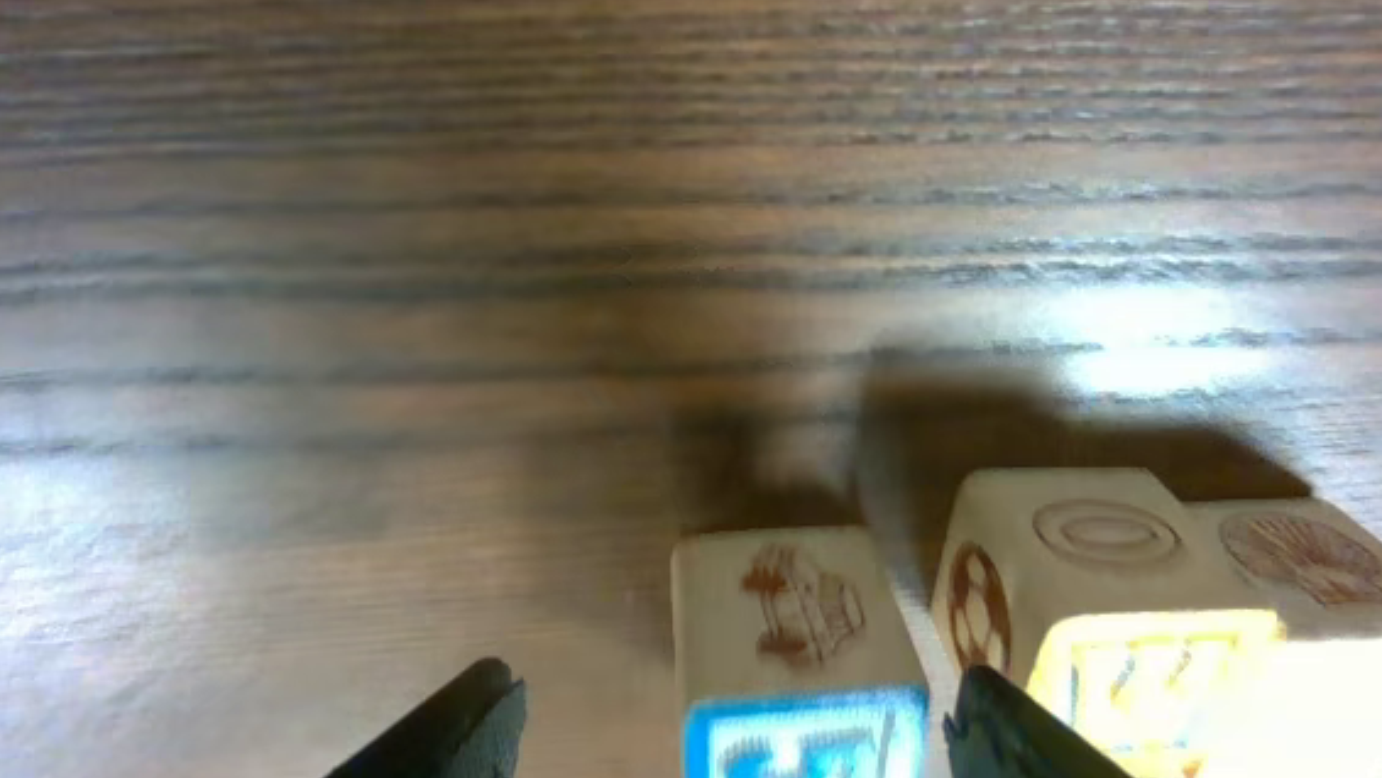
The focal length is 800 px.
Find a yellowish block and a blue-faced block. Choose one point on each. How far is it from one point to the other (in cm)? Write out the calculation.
Yellowish block: at (1334, 720), depth ~ 10.3 cm
Blue-faced block: at (801, 674), depth ~ 9.3 cm
Gap in the image plane ~ 7.1 cm
Depth gap = 10.3 - 9.3 = 1.0 cm
Total distance = sqrt(gap in the image plane**2 + depth gap**2) = sqrt(7.1**2 + 1.0**2) = 7.2 cm
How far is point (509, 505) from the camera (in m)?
0.111
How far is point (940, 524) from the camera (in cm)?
12.0
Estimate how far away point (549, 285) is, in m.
0.095
